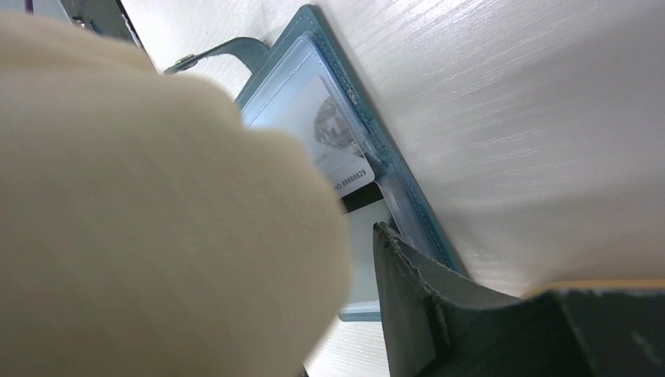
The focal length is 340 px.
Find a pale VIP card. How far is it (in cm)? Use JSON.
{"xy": [312, 119], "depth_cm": 16.5}
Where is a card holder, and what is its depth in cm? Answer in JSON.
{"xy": [303, 56], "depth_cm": 15.3}
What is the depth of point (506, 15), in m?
0.103
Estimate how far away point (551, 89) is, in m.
0.103
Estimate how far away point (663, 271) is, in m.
0.103
